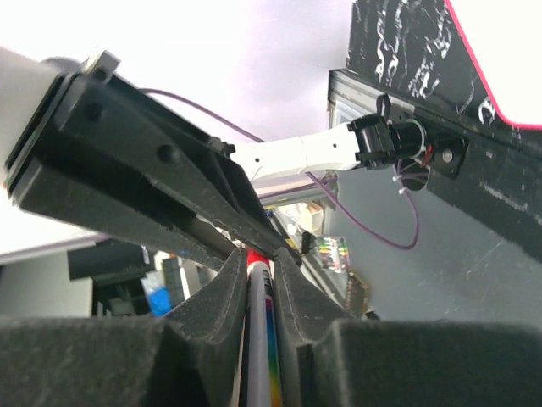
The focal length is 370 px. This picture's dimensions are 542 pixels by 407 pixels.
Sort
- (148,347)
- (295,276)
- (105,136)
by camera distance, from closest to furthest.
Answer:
(148,347)
(295,276)
(105,136)

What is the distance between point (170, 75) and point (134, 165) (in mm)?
659

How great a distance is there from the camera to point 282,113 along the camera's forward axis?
0.880m

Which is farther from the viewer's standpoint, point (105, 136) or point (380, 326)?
point (105, 136)

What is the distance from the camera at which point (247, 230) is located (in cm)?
17.1

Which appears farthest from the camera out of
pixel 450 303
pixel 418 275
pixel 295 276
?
pixel 418 275

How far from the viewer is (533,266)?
0.480 meters

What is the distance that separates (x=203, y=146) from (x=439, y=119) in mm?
513

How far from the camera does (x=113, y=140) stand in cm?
15.1

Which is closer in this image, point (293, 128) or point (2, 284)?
point (293, 128)

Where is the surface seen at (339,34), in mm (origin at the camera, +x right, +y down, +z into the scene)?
(153, -379, 825)

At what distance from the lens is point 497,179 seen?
0.510 m

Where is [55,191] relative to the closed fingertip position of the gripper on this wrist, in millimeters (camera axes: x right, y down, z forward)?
(-80, -24, 1)

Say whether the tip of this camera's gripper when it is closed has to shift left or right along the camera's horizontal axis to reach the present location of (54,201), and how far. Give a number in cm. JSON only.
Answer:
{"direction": "left", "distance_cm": 8.1}

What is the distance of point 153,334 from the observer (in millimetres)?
33

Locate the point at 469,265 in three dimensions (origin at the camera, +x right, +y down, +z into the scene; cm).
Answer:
(31.6, 9.9, 58.4)

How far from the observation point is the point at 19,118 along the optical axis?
0.150 meters

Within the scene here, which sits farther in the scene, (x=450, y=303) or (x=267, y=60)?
(x=267, y=60)

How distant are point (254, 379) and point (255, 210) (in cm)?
12.0

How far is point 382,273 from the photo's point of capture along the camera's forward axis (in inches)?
32.88

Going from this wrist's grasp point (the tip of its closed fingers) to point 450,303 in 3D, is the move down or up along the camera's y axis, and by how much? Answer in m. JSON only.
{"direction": "down", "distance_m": 0.157}

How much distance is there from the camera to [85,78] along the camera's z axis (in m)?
0.145

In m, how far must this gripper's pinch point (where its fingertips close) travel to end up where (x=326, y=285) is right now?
1.027

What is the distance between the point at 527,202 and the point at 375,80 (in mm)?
376

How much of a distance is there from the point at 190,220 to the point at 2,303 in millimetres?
3793

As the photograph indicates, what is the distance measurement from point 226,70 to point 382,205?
43.9 centimetres

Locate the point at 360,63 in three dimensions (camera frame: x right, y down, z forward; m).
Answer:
(0.185, -0.290, 0.763)
